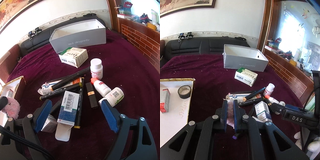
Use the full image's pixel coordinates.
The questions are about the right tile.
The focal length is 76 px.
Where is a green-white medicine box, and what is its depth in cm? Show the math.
Position in the image: (246, 76)
Endpoints: (236, 71), (255, 80)
Size in pixels = √((255 - 236)² + (80 - 71)²) = 21 px
True size ≈ 10.2 cm
Distance = focal length · true size / size in pixels = 76 · 10.2 / 21 = 36.9 cm
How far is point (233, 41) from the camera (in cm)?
135.5
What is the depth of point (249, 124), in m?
0.064
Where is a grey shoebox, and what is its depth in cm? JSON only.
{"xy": [244, 59], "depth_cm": 41.3}
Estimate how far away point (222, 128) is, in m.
0.064
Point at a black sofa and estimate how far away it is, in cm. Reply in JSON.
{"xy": [204, 45], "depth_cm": 121.4}
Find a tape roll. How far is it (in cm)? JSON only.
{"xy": [184, 91], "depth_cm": 26.1}
